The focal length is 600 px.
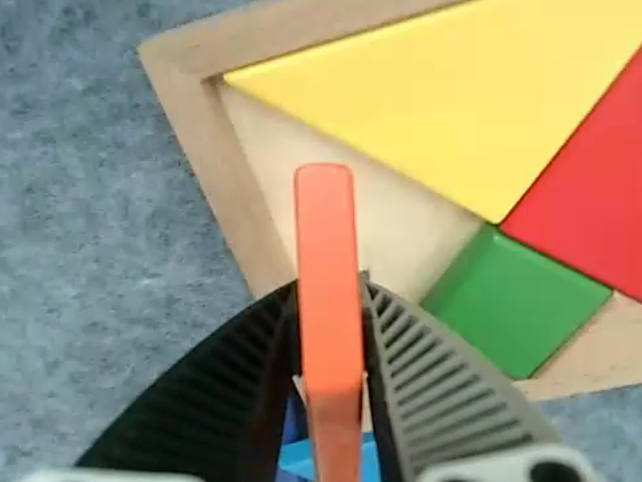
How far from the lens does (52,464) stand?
0.20 m

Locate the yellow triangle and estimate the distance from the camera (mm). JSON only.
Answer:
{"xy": [456, 104], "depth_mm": 120}

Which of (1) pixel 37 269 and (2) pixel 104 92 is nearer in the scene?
(2) pixel 104 92

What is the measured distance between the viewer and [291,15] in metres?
0.11

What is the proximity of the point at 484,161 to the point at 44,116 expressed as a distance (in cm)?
9.8

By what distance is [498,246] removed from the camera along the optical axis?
0.14 meters

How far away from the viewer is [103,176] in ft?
0.48

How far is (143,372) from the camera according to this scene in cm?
18.0

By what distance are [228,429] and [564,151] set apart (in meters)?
0.09

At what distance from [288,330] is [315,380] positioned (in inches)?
0.53

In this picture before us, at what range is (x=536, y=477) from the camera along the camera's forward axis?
7.7cm

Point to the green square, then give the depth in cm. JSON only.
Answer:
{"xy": [509, 296], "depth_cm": 14.5}

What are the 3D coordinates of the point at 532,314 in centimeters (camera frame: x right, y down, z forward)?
(5.2, 1.8, 14.7)

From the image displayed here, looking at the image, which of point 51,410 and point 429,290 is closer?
point 429,290

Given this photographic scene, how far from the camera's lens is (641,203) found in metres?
0.13

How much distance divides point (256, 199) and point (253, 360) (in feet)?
0.15

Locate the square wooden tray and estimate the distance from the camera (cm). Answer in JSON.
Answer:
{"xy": [191, 116], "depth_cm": 12.7}

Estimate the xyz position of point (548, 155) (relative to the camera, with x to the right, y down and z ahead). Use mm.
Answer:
(48, -18, 124)

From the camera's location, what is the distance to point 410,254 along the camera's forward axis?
5.88 inches

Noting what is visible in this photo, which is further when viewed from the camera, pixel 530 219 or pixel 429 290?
pixel 429 290
